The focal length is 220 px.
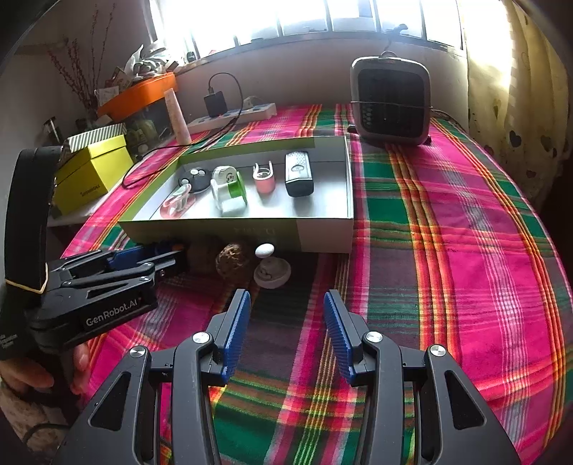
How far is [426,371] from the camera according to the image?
5.8 centimetres

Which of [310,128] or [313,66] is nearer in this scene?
[310,128]

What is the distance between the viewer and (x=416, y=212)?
178 millimetres

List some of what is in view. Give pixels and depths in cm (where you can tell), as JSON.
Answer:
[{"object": "woven ball", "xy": [233, 263], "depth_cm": 14.5}, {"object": "yellow box", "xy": [89, 175]}, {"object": "shallow green-edged box", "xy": [215, 233], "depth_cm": 17.0}, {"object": "grey dish", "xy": [272, 274], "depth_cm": 14.3}, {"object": "grey fan heater", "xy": [390, 103], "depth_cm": 23.1}, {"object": "white egg", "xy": [265, 249], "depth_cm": 13.8}]

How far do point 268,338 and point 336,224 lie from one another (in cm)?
8.5

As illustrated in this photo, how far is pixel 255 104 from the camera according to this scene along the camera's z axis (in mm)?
502

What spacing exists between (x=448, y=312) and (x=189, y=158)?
34.9 cm

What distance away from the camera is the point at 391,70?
19.9 cm

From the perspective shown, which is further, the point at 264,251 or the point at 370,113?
the point at 370,113

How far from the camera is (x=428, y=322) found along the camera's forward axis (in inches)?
4.40

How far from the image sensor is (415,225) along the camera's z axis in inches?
6.60

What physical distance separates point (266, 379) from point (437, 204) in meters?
0.212

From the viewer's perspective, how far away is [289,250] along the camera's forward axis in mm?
169

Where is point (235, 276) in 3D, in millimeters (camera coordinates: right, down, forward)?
(-34, 25, 147)

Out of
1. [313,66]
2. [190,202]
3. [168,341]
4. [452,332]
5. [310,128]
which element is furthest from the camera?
[313,66]

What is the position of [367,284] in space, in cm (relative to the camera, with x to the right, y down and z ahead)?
(5.7, 3.1, 14.2)

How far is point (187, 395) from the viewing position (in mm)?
48

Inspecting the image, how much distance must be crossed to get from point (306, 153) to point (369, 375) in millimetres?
224
